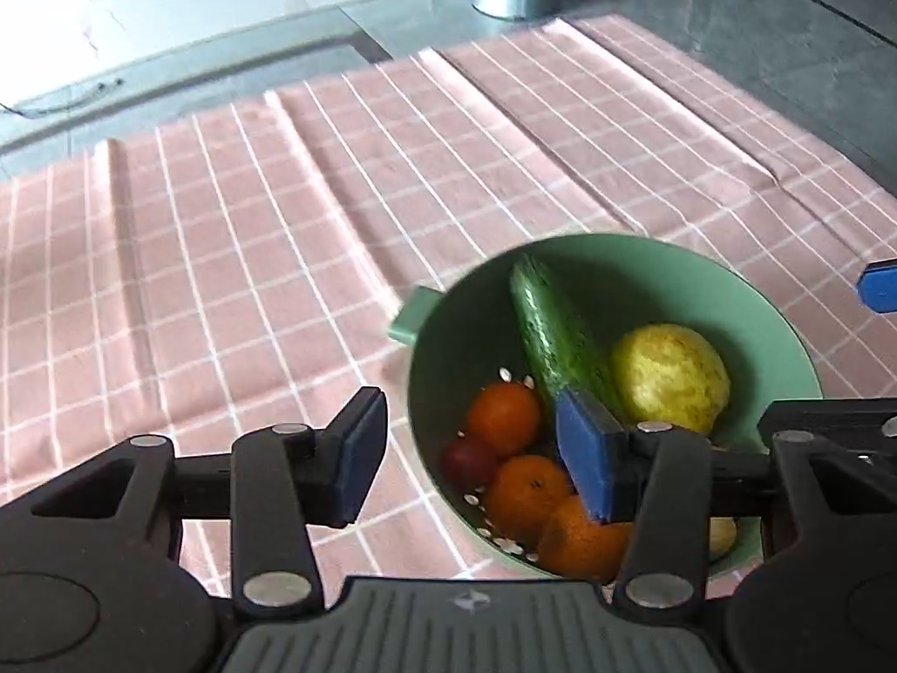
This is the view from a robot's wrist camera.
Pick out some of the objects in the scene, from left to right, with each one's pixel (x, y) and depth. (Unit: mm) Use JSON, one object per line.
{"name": "green bowl", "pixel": [462, 338], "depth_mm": 320}
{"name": "orange fruit", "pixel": [506, 417], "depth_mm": 311}
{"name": "orange fruit", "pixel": [525, 491], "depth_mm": 285}
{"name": "green cucumber", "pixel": [561, 352], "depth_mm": 309}
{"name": "orange fruit", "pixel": [571, 545], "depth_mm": 251}

